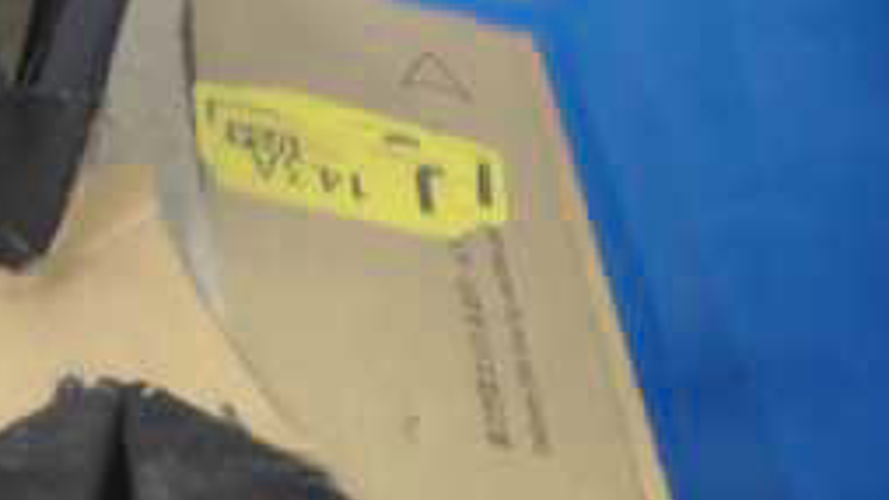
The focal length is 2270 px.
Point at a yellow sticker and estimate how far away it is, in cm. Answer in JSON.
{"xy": [274, 141], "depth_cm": 43.0}
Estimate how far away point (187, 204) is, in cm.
40.7
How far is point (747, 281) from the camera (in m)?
0.603
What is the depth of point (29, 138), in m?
0.377
